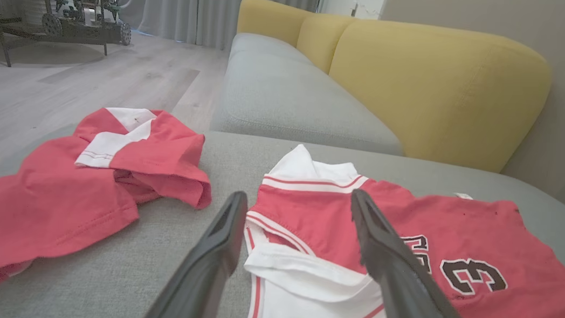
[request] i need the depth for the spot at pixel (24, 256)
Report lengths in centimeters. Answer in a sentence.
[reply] In camera coordinates, the spot at pixel (24, 256) has a depth of 18.2 cm.
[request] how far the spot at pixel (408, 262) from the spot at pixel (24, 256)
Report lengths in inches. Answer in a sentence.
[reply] The direct distance between the spot at pixel (408, 262) and the spot at pixel (24, 256) works out to 9.7 in.
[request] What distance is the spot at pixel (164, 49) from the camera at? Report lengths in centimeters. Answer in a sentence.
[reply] The camera is separated from the spot at pixel (164, 49) by 288.1 cm.
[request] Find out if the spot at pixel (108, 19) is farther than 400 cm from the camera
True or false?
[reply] false
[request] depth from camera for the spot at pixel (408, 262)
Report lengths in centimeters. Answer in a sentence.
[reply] Relative to the camera, the spot at pixel (408, 262) sits at a depth of 6.8 cm.
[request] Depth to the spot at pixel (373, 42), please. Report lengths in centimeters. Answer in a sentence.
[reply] Looking through the camera, the spot at pixel (373, 42) is about 117.9 cm away.
